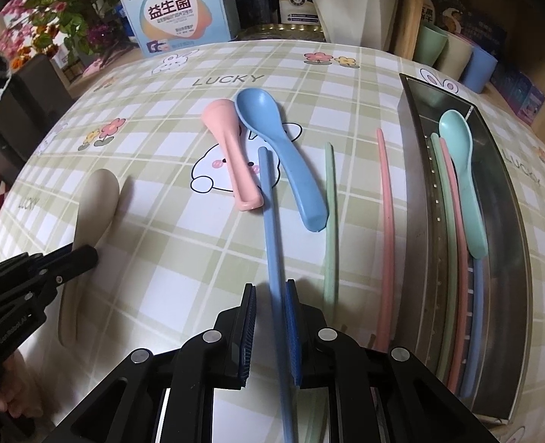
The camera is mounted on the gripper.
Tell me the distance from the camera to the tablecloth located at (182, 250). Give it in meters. 0.144
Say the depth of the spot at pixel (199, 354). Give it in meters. 0.064
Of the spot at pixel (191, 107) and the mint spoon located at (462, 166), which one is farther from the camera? spot at pixel (191, 107)
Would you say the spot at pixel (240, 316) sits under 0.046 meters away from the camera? no
